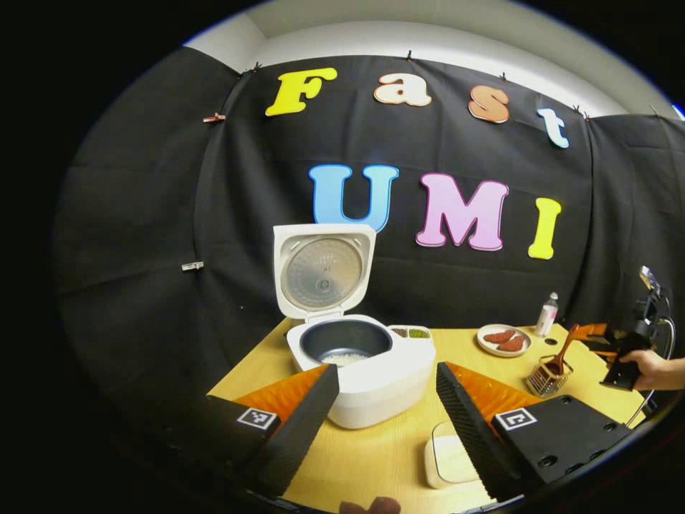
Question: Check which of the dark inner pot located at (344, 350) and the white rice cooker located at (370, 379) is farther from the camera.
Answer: The dark inner pot

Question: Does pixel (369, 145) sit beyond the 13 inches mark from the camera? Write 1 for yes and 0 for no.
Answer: 1

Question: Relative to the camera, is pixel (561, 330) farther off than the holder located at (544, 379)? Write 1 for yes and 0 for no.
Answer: 1

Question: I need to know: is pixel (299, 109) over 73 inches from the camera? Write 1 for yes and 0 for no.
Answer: 0

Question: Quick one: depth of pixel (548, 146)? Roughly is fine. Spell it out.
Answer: Twenty-three inches

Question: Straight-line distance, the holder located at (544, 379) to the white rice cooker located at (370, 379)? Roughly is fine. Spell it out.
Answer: Seventeen inches

